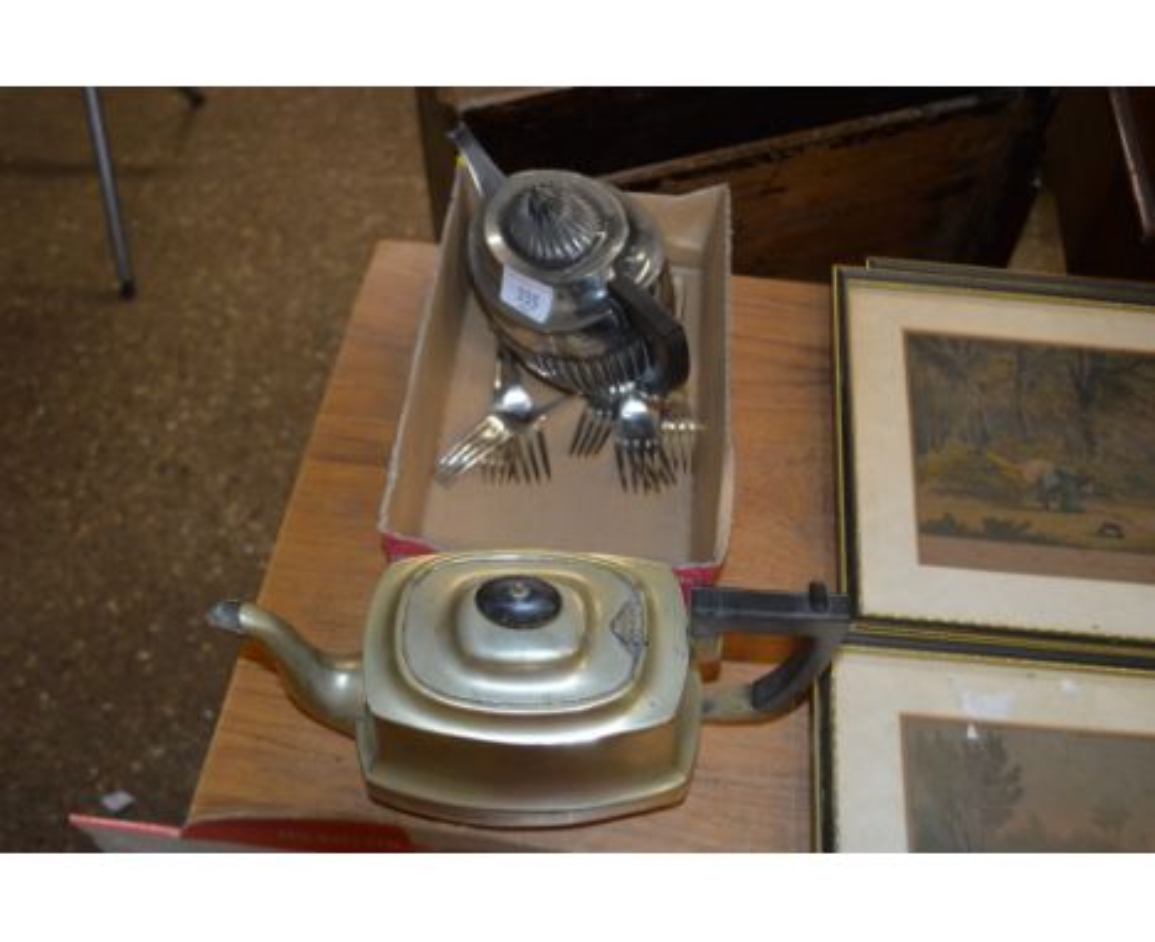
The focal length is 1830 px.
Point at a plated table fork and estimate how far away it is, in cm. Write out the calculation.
Pixel: (502, 435)
Opposite edges: (447, 484), (526, 388)
Apparent size = sqrt((526 - 447)**2 + (484 - 388)**2) = 124 px
True size ~ 6.9 cm
Distance = focal length * true size / apparent size = 1830 * 6.9 / 124 = 101.8 cm
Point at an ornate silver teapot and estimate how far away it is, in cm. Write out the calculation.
Pixel: (573, 279)
Opposite edges: (455, 131), (665, 393)
Apparent size = sqrt((665 - 455)**2 + (393 - 131)**2) = 336 px
True size ~ 18.1 cm
Distance = focal length * true size / apparent size = 1830 * 18.1 / 336 = 98.6 cm
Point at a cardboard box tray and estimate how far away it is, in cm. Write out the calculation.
Pixel: (573, 482)
Opposite edges: (381, 526), (726, 334)
Apparent size = sqrt((726 - 381)**2 + (526 - 334)**2) = 395 px
True size ~ 21.6 cm
Distance = focal length * true size / apparent size = 1830 * 21.6 / 395 = 100.1 cm
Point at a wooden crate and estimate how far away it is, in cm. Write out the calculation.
Pixel: (786, 163)
Opposite edges: (425, 124), (1032, 183)
Apparent size = sqrt((1032 - 425)**2 + (183 - 124)**2) = 610 px
True size ~ 41.0 cm
Distance = focal length * true size / apparent size = 1830 * 41.0 / 610 = 123.0 cm
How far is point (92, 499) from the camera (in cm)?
140.5
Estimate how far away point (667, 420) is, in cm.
102.1
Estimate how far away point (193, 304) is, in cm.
154.1
